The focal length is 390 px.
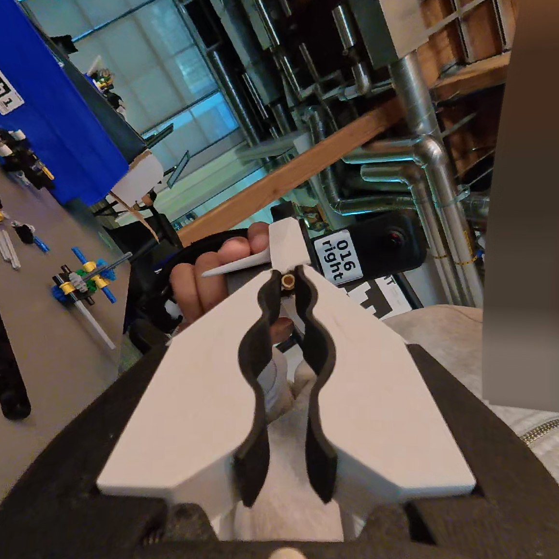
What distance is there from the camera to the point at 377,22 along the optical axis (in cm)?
264.0

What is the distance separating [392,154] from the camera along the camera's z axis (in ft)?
9.932

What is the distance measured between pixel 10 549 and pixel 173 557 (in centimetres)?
2.5

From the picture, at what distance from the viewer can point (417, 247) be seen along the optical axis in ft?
0.932

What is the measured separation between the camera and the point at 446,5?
3.091m

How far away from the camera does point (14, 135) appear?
1.377 feet

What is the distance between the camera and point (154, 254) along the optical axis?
59.04 inches

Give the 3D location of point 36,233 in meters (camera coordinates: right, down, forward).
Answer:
(-0.225, -0.040, 0.377)

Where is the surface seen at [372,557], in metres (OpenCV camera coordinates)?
(0.012, 0.037, 0.049)

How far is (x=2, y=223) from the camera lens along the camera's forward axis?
1.039 ft

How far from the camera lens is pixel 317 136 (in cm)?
432.4

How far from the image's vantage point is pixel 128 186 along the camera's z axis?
1.967ft

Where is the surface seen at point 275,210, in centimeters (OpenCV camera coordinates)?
(-0.2, -4.1, 24.6)
